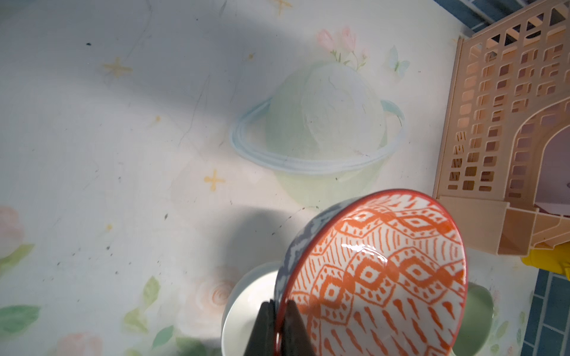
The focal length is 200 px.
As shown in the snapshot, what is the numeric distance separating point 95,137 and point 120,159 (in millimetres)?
28

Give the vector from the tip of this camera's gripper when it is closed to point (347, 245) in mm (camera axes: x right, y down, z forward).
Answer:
(47, -15, 41)

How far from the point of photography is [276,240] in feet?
0.871

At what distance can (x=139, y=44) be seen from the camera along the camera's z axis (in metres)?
0.200

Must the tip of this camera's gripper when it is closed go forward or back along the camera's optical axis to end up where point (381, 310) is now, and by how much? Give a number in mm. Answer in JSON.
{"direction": "forward", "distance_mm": 37}

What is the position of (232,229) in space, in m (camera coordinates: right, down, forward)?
(-0.057, 0.045, 0.245)

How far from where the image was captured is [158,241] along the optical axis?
0.220m

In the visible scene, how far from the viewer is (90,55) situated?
0.618 ft

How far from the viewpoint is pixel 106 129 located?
19.7 centimetres

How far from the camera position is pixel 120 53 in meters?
0.196

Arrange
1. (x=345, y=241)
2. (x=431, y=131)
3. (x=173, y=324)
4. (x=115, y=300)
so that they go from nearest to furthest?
(x=345, y=241), (x=115, y=300), (x=173, y=324), (x=431, y=131)

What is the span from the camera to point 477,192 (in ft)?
0.975

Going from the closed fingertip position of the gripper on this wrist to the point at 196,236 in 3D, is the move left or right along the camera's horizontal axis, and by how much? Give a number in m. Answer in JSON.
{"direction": "left", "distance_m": 0.096}

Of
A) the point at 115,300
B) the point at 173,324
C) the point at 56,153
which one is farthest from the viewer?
the point at 173,324

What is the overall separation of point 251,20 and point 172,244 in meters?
0.258

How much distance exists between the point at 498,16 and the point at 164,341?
65.3 cm

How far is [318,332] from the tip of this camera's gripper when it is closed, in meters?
0.046

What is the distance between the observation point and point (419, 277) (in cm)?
13.1

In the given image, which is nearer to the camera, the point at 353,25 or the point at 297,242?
the point at 297,242

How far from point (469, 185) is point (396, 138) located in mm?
132

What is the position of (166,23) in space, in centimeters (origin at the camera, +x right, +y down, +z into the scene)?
(-11.6, -16.1, 20.6)

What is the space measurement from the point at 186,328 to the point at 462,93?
0.527 m

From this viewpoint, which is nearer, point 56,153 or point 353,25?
point 56,153

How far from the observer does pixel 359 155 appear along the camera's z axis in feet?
0.976

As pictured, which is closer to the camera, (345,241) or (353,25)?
(345,241)

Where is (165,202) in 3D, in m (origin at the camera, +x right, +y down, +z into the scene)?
(-0.124, 0.013, 0.219)

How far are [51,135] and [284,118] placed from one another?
0.231 metres
